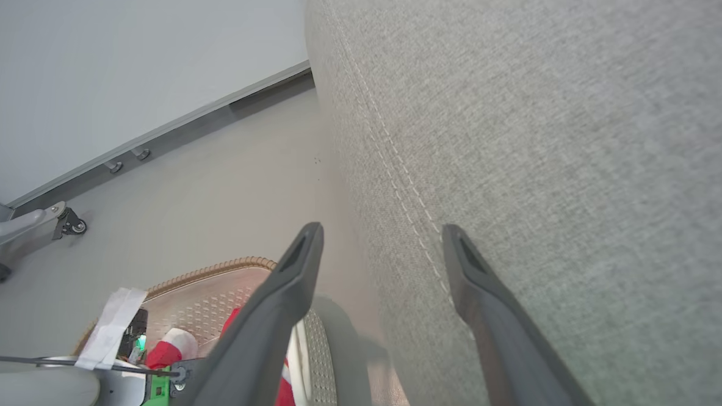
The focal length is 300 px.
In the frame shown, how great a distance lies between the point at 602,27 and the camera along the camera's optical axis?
0.347ft

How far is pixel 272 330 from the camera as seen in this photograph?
0.069m

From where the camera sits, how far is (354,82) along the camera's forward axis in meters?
0.183

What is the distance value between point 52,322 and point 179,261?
1.051 feet

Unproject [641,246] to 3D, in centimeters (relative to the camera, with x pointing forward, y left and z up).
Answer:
(7.5, -7.6, -1.2)

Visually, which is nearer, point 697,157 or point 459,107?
point 697,157

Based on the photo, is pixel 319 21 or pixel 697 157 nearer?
pixel 697 157

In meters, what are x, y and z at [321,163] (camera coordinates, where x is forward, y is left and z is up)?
(0.618, 0.081, 0.081)

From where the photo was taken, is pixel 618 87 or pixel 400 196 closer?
pixel 618 87

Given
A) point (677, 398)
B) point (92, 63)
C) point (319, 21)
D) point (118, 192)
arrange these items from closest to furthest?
point (677, 398) → point (319, 21) → point (92, 63) → point (118, 192)

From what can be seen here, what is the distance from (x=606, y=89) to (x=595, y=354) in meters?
0.083

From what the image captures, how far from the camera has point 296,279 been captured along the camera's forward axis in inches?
3.28

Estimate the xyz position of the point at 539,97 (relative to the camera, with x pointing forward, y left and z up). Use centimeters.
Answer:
(10.5, -6.4, 3.8)

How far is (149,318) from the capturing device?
38.8 cm

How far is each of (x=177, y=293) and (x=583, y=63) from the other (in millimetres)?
441

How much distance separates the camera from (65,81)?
1.991 feet

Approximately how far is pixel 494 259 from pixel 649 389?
0.049 m

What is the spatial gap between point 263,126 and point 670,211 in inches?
30.29

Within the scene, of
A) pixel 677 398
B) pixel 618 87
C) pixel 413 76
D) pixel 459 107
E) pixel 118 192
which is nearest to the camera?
pixel 677 398

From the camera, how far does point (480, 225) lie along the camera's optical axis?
101mm

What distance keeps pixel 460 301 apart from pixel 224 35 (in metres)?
0.741

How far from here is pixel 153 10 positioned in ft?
1.863

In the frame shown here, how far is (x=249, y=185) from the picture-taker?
25.38 inches
